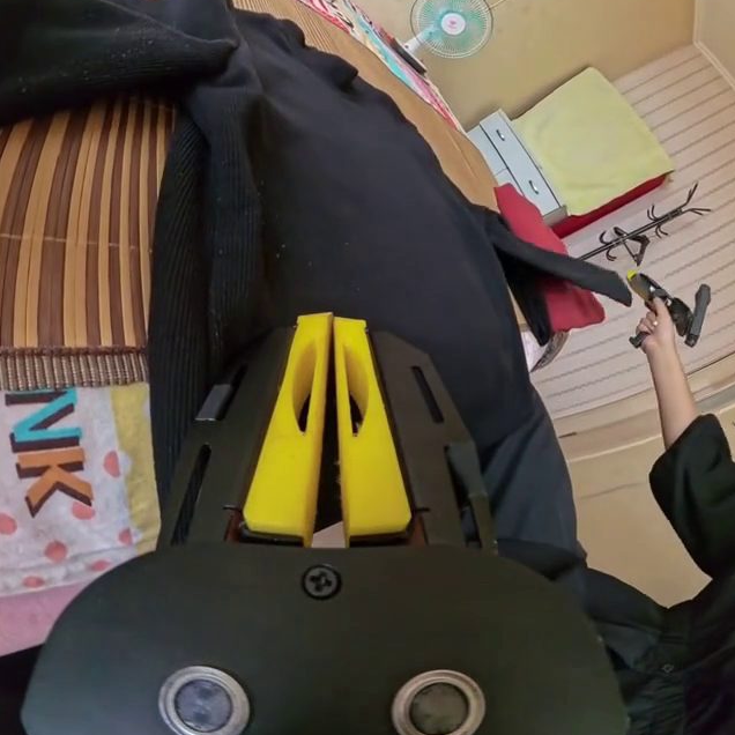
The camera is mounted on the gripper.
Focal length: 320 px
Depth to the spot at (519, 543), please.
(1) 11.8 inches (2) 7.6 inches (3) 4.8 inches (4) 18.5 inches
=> 4
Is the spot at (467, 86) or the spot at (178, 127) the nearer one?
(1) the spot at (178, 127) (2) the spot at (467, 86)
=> 1
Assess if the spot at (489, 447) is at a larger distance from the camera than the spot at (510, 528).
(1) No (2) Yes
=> 2
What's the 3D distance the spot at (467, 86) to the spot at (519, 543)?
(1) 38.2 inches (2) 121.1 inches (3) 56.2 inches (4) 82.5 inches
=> 2
